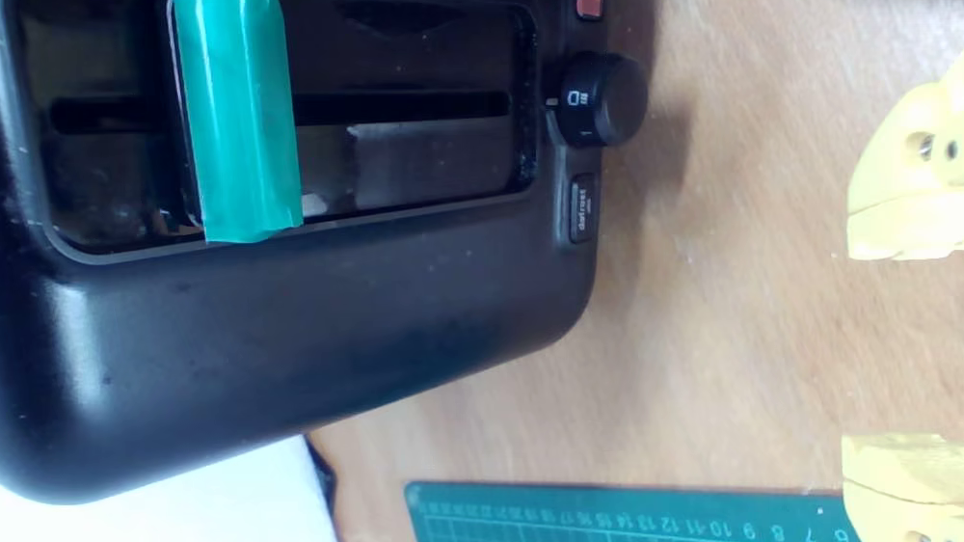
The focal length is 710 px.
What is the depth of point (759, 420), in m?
0.323
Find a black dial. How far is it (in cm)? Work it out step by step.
Position in the image: (600, 97)
Endpoints: (559, 98), (645, 104)
Span in the image = sqrt((645 - 559)^2 + (104 - 98)^2) = 86 px
Physical span ≈ 3.5 cm
Distance from the camera = focal length * physical span / span in the image = 710 * 3.5 / 86 = 28.9 cm
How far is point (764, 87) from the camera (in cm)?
28.8
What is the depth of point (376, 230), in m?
0.237
